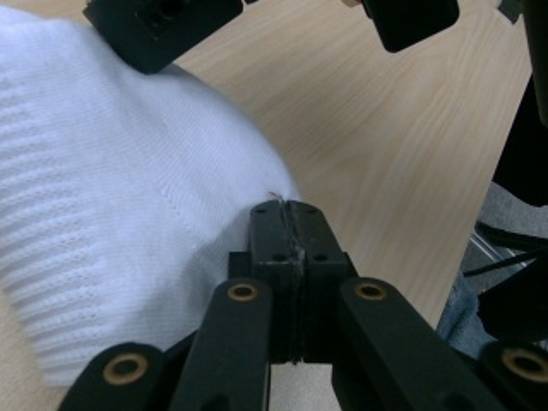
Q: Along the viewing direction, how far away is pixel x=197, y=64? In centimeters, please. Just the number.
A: 15
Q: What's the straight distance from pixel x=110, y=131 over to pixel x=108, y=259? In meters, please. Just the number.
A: 0.04
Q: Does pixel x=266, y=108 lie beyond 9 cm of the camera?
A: Yes.
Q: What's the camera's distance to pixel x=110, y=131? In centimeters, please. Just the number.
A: 10
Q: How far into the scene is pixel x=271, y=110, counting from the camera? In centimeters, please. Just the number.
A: 16
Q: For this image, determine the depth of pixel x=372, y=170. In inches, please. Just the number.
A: 7
